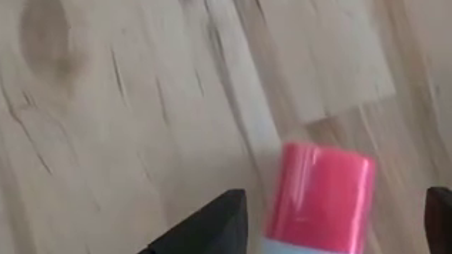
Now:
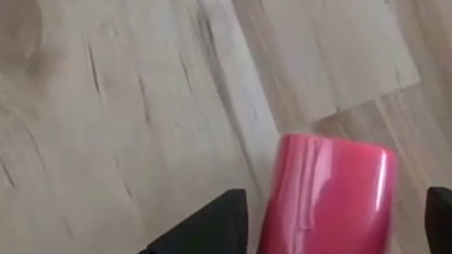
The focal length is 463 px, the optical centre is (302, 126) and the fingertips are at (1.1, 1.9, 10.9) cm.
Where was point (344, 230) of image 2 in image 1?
[332, 221]
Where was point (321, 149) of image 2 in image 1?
[317, 156]
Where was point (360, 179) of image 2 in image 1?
[347, 181]
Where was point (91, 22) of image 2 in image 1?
[113, 27]
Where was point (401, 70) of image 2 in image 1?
[380, 84]
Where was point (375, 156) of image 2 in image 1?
[359, 162]
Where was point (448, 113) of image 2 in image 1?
[417, 122]
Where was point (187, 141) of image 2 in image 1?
[199, 139]
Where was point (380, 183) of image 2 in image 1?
[362, 184]
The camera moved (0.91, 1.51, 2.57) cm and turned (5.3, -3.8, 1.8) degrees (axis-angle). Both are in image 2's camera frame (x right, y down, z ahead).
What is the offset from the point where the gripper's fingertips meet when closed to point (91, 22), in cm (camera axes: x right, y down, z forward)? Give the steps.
Same point in image 1: (113, 27)
Lens distortion: small
With the camera's turn undone = (113, 27) rotated by (-5.3, 3.8, -1.8) degrees = (148, 78)
Parallax in x = 148 − 91 = 57 px
Pixels from centre = 148 − 302 = -154 px
Depth = (focal length × move right − pixels from centre × move ahead) ÷ parallax = (463 × 0.91 − (-154) × 2.57) ÷ 57 = (421.33 − (-395.78)) ÷ 57 = 817.11 ÷ 57 = 14.3 cm
Right of the camera = (x − centre x) × depth ÷ focal length = (91 − 302) × 14.3 ÷ 463 = -6.5 cm
Down from the camera = (y − centre y) × depth ÷ focal length = (22 − 126) × 14.3 ÷ 463 = -3.2 cm
From the fingertips = (right, down, depth) − fingertips = (-6.5, -3.2, 14.3) − (1.1, 1.9, 10.9) = (-7.6, -5.1, 3.4) cm
Between the fingers? no
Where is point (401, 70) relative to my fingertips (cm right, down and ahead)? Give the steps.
Same point in image 1: (380, 84)
Lens distortion: small
With the camera's turn undone = (380, 84) rotated by (-5.3, 3.8, -1.8) degrees = (411, 124)
Parallax in y = 124 − 70 = 54 px
Pixels from centre = 124 − 126 = -2 px
Depth = (focal length × move down − pixels from centre × move ahead) ÷ parallax = (463 × 1.51 − (-2) × 2.57) ÷ 54 = (699.13 − (-5.14)) ÷ 54 = 704.27 ÷ 54 = 13.0 cm
Right of the camera = (x − centre x) × depth ÷ focal length = (401 − 302) × 13.0 ÷ 463 = 2.8 cm
Down from the camera = (y − centre y) × depth ÷ focal length = (70 − 126) × 13.0 ÷ 463 = -1.6 cm
From the fingertips = (right, down, depth) − fingertips = (2.8, -1.6, 13.0) − (1.1, 1.9, 10.9) = (1.7, -3.5, 2.1) cm
Between the fingers? no
